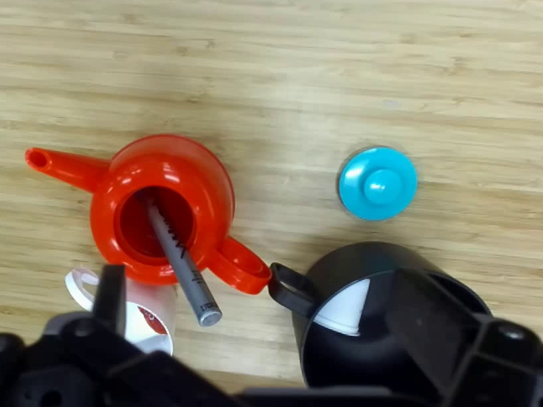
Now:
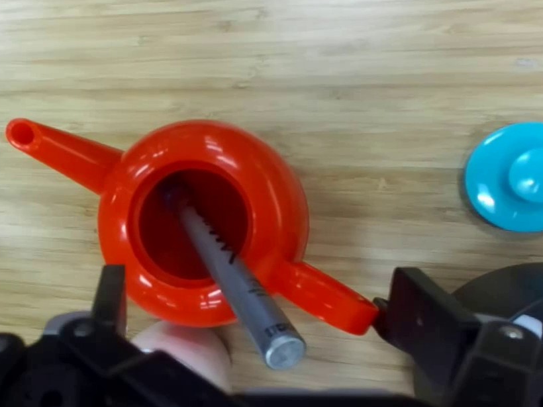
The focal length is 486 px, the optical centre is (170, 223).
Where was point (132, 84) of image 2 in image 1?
[108, 90]
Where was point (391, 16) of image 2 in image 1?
[304, 58]
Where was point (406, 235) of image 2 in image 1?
[299, 215]
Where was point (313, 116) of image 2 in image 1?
[243, 128]
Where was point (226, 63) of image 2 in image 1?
[182, 81]
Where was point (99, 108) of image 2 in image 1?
[81, 107]
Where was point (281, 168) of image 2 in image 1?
[216, 186]
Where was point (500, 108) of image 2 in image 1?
[368, 134]
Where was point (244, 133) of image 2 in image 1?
[193, 162]
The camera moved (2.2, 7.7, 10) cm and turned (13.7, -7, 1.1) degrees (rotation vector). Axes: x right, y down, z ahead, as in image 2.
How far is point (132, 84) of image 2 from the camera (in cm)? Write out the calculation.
In image 1: (108, 90)
Lens distortion: small
Without the rotation = (108, 90) rotated by (-13.7, 7, -1.1) degrees = (168, 211)
Shift in y = 211 − 84 = 127 px
Pixels from centre = 211 − 223 = -12 px
Depth = (focal length × move down − pixels from centre × move ahead) ÷ shift = (486 × 7.7 − (-12) × 10) ÷ 127 = (3742.2 − (-120)) ÷ 127 = 3862.2 ÷ 127 = 30.4 cm
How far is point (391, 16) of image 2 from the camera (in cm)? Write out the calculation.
In image 1: (304, 58)
Lens distortion: small
Without the rotation = (304, 58) rotated by (-13.7, 7, -1.1) degrees = (360, 173)
Shift in y = 173 − 16 = 157 px
Pixels from centre = 173 − 223 = -50 px
Depth = (focal length × move down − pixels from centre × move ahead) ÷ shift = (486 × 7.7 − (-50) × 10) ÷ 157 = (3742.2 − (-500)) ÷ 157 = 4242.2 ÷ 157 = 27.0 cm
